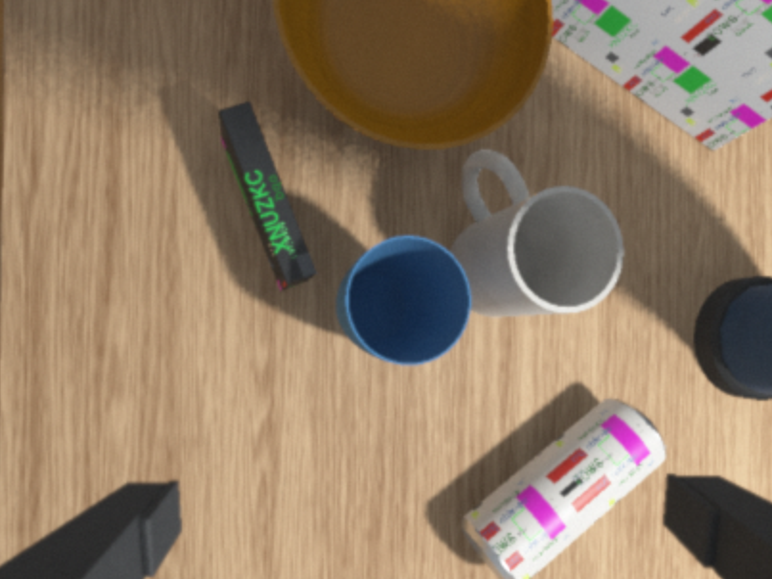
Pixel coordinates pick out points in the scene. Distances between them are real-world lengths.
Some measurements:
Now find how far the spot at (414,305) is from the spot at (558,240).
10 cm
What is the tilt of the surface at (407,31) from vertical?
90 degrees
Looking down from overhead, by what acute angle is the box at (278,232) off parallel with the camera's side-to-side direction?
69 degrees
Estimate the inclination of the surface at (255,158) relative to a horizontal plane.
0 degrees
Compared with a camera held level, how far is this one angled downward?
77 degrees
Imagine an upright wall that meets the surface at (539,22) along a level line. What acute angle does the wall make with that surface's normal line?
69 degrees
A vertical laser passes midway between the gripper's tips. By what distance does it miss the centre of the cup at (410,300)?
7 cm
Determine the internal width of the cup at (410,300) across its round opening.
6 cm
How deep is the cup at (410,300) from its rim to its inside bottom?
9 cm
